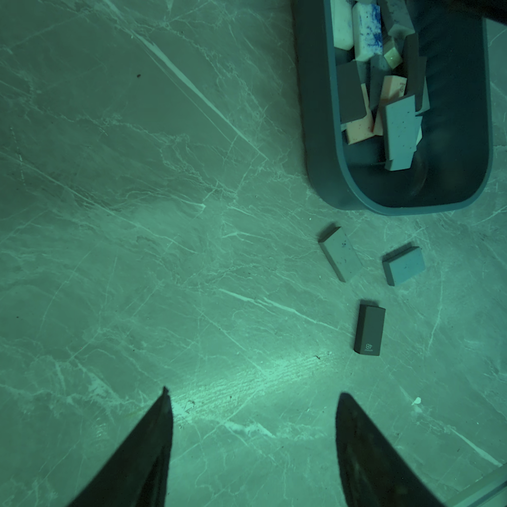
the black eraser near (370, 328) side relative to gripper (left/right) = Right
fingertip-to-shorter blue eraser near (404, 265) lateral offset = Right by 0.151 meters
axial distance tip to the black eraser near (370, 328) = 0.153 meters
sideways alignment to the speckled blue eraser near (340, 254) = Right by 0.079 meters
